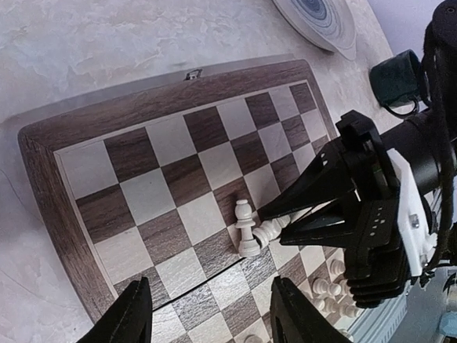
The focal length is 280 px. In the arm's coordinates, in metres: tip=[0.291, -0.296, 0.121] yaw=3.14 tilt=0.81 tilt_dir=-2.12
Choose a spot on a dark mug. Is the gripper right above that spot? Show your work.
Dark mug: at (395, 76)
Going straight down, the gripper lands at: (145, 258)
Gap right in the picture ≈ 0.377 m
Gap up in the picture ≈ 0.222 m
Picture right, in the arm's axes = (cos(yaw), sin(yaw)) = (cos(3.14), sin(3.14)) = (-1.000, 0.002)
Picture up, in the arm's axes = (-sin(yaw), cos(yaw)) = (-0.002, -1.000)
Move = gap right × picture right + gap up × picture up = 0.377 × (-1.000, 0.002) + 0.222 × (-0.002, -1.000) = (-0.377, -0.221) m
New position = tip + move = (0.291, -0.296) + (-0.377, -0.221) = (-0.086, -0.517) m
Length of the move = √((-0.377)² + (-0.221)²) = 0.437 m
Lined up (within 0.02 m)? 0.437 ≥ 0.02, so no
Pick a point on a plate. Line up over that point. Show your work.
Plate: at (310, 1)
Going straight down, the gripper lands at: (145, 258)
Gap right in the picture ≈ 0.230 m
Gap up in the picture ≈ 0.321 m
Picture right, in the arm's axes = (cos(yaw), sin(yaw)) = (cos(3.14), sin(3.14)) = (-1.000, 0.002)
Picture up, in the arm's axes = (-sin(yaw), cos(yaw)) = (-0.002, -1.000)
Move = gap right × picture right + gap up × picture up = 0.230 × (-1.000, 0.002) + 0.321 × (-0.002, -1.000) = (-0.231, -0.321) m
New position = tip + move = (0.291, -0.296) + (-0.231, -0.321) = (0.060, -0.617) m
Length of the move = √((-0.231)² + (-0.321)²) = 0.395 m
Lined up already (within 0.02 m)? 0.395 ≥ 0.02, so no
